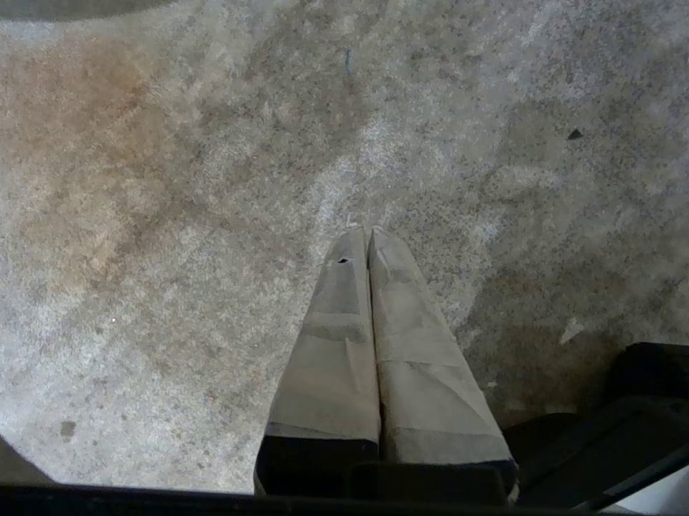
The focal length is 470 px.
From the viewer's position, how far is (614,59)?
49.2 centimetres

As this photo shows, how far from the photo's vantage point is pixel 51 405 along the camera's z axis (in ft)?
1.789

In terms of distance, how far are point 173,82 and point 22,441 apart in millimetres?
479

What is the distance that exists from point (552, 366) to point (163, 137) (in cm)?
51.0

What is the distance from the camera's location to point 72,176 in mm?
505

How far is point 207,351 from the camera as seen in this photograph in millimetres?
535

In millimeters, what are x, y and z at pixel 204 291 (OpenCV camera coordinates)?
(-162, 39, 524)

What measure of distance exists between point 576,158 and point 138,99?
47.7cm

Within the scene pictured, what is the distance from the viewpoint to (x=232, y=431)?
55.1 centimetres

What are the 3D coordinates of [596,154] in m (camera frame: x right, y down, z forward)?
(0.266, -0.110, 0.505)

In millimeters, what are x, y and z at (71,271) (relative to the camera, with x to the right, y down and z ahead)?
(-320, 17, 520)

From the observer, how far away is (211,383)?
1.773 ft

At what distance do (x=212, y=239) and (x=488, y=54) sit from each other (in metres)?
0.355

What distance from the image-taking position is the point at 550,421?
21.20 inches

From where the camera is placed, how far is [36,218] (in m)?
0.512

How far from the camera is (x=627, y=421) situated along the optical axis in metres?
0.341

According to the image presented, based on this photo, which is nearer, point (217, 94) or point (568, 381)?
point (217, 94)

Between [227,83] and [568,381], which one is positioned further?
[568,381]

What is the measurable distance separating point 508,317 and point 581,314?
0.082m

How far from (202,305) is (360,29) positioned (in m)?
0.348
